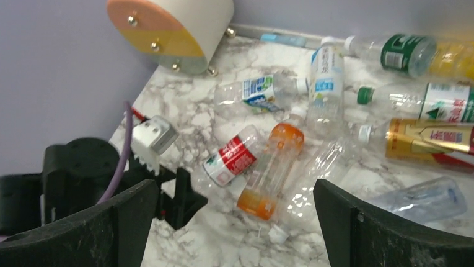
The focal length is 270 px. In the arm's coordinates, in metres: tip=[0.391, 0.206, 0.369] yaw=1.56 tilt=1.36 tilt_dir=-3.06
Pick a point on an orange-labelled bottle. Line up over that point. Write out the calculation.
Orange-labelled bottle: at (261, 192)
Going straight down, the gripper lands at: (325, 250)
Gap right in the picture: about -0.086 m
Gap up in the picture: about 0.091 m
Picture right, in the arm's axes = (cos(yaw), sin(yaw)) = (cos(1.56), sin(1.56)) = (0.011, 1.000)
Picture up, in the arm's axes = (-sin(yaw), cos(yaw)) = (-1.000, 0.011)
Move = gap right * picture right + gap up * picture up = -0.086 * (0.011, 1.000) + 0.091 * (-1.000, 0.011) = (-0.092, -0.085) m
Goal = tip + move = (0.391, 0.206) + (-0.092, -0.085) = (0.299, 0.121) m
Length of the move = sqrt((-0.092)^2 + (-0.085)^2) = 0.125 m
Lined up to begin with (within 0.02 m)? 0.125 >= 0.02, so no
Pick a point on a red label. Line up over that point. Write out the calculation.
Red label: at (237, 156)
Going straight down, the gripper lands at: (325, 250)
Gap right in the picture: about -0.131 m
Gap up in the picture: about 0.169 m
Picture right, in the arm's axes = (cos(yaw), sin(yaw)) = (cos(1.56), sin(1.56)) = (0.011, 1.000)
Picture up, in the arm's axes = (-sin(yaw), cos(yaw)) = (-1.000, 0.011)
Move = gap right * picture right + gap up * picture up = -0.131 * (0.011, 1.000) + 0.169 * (-1.000, 0.011) = (-0.170, -0.129) m
Goal = tip + move = (0.391, 0.206) + (-0.170, -0.129) = (0.221, 0.077) m
Length of the move = sqrt((-0.170)^2 + (-0.129)^2) = 0.213 m
Lined up to begin with (within 0.02 m)? 0.213 >= 0.02, so no
